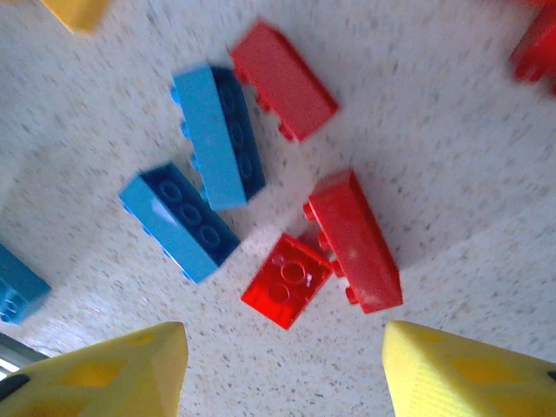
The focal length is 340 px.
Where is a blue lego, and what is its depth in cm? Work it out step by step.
Pixel: (207, 91)
Edges: (199, 67), (240, 205)
Size in the image = sqrt((240 - 199)**2 + (205 - 67)**2) = 144 px
Actual size ~ 6.2 cm
Depth = focal length * actual size / size in the image = 340 * 6.2 / 144 = 14.6 cm
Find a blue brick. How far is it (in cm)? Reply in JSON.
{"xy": [23, 290], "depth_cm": 24.5}
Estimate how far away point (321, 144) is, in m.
0.172
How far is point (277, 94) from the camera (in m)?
0.138
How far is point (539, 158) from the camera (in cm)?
15.0
